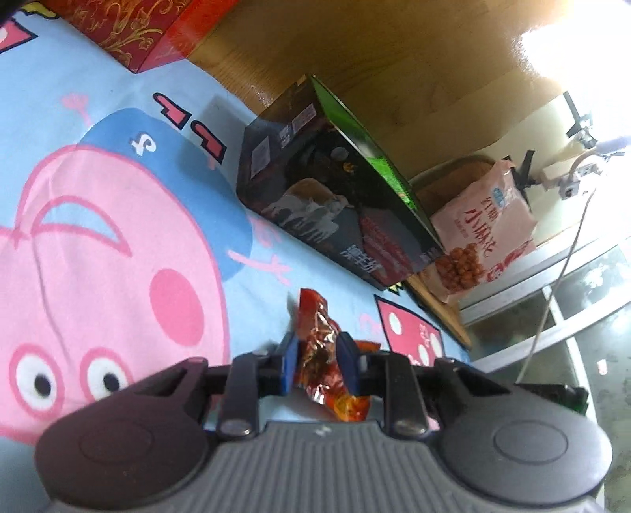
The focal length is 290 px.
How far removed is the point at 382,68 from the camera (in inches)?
11.06

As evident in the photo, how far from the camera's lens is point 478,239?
414mm

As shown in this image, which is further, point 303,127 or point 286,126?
point 286,126

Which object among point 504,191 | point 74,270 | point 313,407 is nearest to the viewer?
point 74,270

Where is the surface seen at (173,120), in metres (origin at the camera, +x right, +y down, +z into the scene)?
(-0.107, -0.107, 0.170)

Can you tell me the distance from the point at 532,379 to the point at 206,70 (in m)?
0.801

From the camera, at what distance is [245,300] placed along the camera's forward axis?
0.158m

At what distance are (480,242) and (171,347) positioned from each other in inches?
17.58

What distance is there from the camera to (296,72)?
283 millimetres

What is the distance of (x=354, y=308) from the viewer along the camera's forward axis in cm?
25.2

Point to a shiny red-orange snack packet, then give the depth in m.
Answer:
[321,347], 0.151 m

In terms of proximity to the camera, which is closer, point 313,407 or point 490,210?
point 313,407

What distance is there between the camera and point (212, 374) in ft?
0.298

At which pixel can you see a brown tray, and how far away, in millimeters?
(446, 185), 427 millimeters

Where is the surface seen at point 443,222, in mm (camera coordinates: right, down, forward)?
(184, -73, 419)

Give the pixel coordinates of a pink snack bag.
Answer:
[481, 233]

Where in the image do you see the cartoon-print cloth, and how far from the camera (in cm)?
(118, 221), 11.1 cm

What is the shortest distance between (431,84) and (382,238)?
224 millimetres

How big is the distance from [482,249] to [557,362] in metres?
0.362

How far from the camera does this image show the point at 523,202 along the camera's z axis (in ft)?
1.356

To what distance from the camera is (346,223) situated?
22.4 cm
